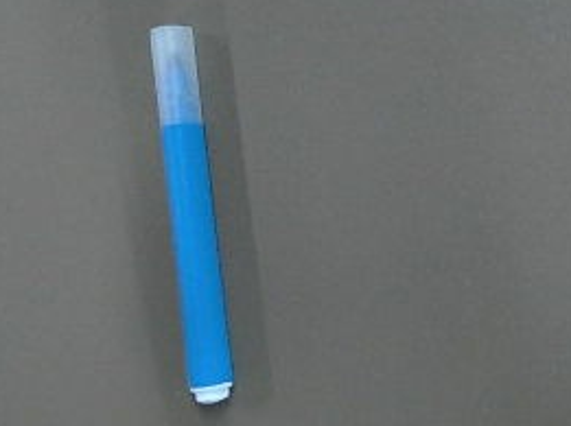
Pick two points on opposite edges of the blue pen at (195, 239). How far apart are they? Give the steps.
Physical size ≈ 13.3 cm
Edge pixels: (172, 28), (213, 403)
Size in pixels = √((213 - 172)² + (403 - 28)²) = 377 px
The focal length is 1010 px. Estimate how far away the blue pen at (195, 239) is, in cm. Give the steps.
Depth = focal length · physical size / size in pixels = 1010 · 13.3 / 377 = 35.6 cm
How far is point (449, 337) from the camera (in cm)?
34.8
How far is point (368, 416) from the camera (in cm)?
35.2
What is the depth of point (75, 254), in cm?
37.2
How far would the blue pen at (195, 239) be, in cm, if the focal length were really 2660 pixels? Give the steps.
Depth = focal length · physical size / size in pixels = 2660 · 13.3 / 377 = 93.8 cm
